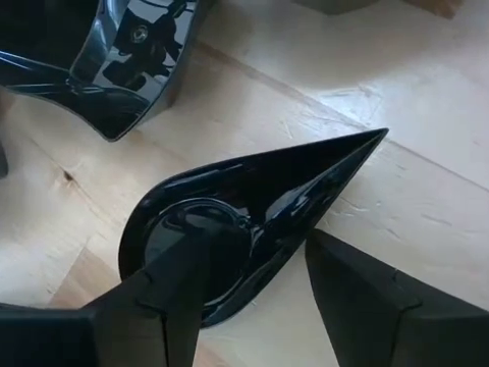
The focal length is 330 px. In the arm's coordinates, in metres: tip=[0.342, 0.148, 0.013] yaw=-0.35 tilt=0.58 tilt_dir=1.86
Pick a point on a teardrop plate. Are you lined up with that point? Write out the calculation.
Teardrop plate: pixel (247, 218)
Spot straight below the gripper: (257, 242)
Gap right in the image ≈ -0.001 m
Gap up in the image ≈ 0.007 m
Image right, in the arm's axes = (cos(yaw), sin(yaw)) = (cos(-0.35), sin(-0.35)) = (0.939, -0.343)
Image up, in the arm's axes = (-sin(yaw), cos(yaw)) = (0.343, 0.939)
Move = gap right · image right + gap up · image up = -0.001 · (0.939, -0.343) + 0.007 · (0.343, 0.939) = (0.001, 0.007) m
Goal = tip + move = (0.342, 0.148) + (0.001, 0.007) = (0.343, 0.155) m
Distance to move = √(0.001² + 0.007²) = 0.007 m
Lined up (within 0.02 m)? 0.007 < 0.02, so yes
